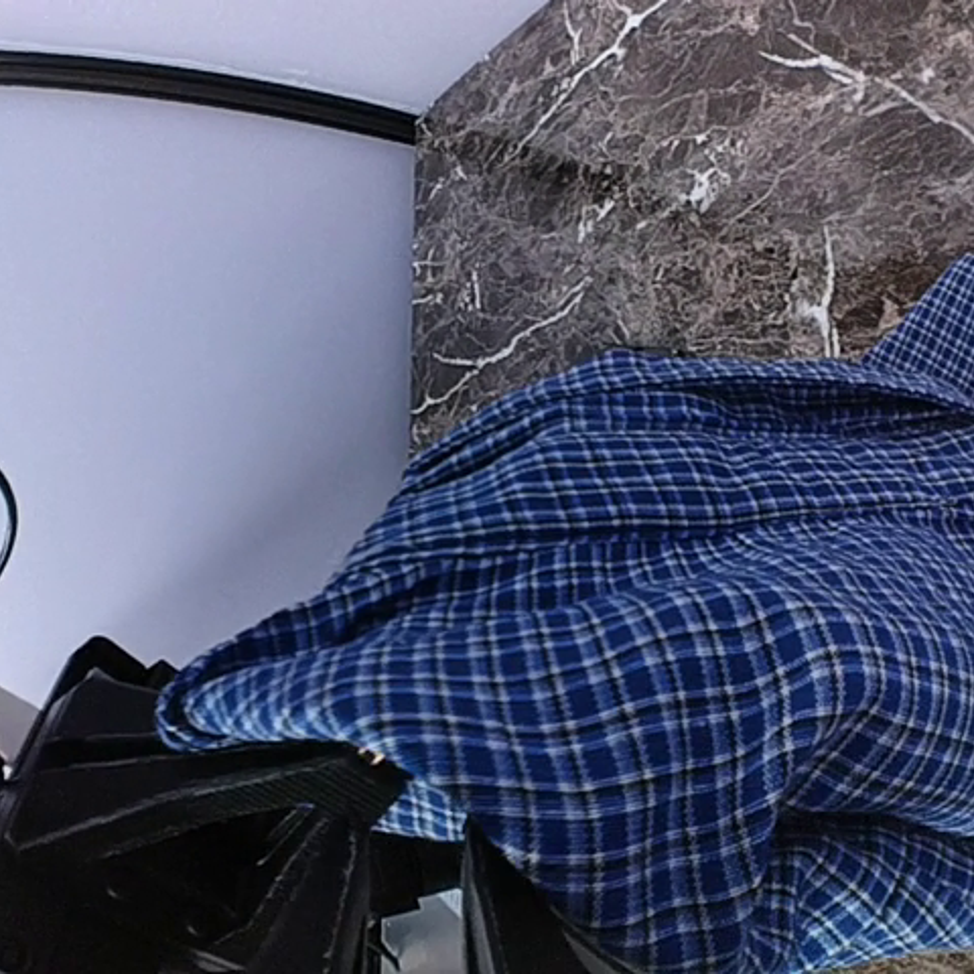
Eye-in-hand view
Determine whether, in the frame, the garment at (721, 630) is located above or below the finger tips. In the frame, the garment at (721, 630) is above the finger tips.
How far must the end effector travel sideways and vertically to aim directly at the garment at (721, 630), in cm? Lining the jaws up with the garment at (721, 630) requires a translation of 4.3 centimeters right and 2.9 centimeters up.
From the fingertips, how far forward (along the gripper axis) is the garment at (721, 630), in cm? The forward offset of the garment at (721, 630) from the gripper's fingertips along the gripper's pointing direction is 1.2 centimeters.
